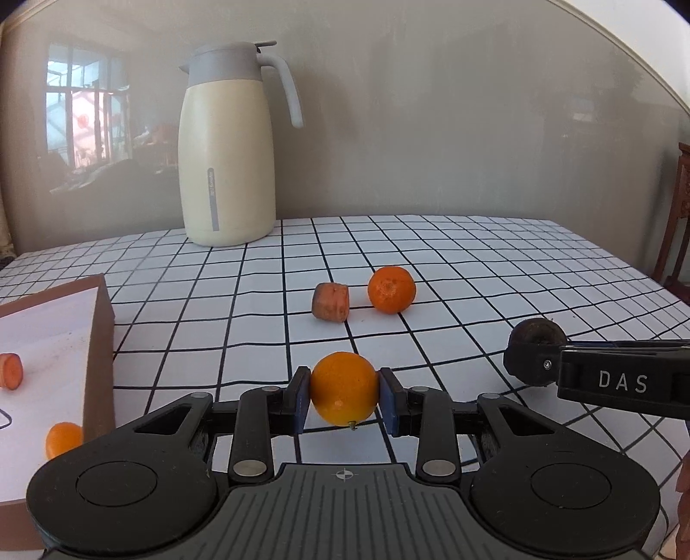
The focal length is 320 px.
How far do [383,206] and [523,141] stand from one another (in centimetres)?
33.5

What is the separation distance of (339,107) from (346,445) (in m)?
0.487

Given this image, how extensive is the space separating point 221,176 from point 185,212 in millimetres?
78

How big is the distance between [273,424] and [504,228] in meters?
0.531

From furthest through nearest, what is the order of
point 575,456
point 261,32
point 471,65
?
point 471,65 > point 261,32 > point 575,456

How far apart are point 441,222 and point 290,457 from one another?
457 millimetres

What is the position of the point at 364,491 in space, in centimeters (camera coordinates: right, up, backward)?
(0.4, -3.8, -5.4)

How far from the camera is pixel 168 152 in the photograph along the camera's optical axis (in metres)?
0.435

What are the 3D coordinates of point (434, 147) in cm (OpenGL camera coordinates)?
(15.9, 26.5, -51.2)

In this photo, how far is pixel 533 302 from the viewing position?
289mm

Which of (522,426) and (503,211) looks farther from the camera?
(503,211)

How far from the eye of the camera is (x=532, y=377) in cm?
15.0

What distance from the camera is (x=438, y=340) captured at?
23.8 cm

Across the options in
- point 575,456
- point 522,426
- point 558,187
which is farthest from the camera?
point 558,187

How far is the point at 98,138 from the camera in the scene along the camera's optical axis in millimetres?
387

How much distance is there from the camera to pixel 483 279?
1.093ft

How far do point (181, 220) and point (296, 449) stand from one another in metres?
0.470

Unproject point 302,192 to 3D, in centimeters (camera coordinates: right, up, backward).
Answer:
(-7.1, 17.4, -51.2)

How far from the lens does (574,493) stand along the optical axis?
43 mm

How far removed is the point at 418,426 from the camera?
0.097 m

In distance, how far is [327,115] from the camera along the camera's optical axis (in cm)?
45.9

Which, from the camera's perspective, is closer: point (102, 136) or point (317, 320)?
point (317, 320)

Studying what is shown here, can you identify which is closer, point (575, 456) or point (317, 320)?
point (575, 456)
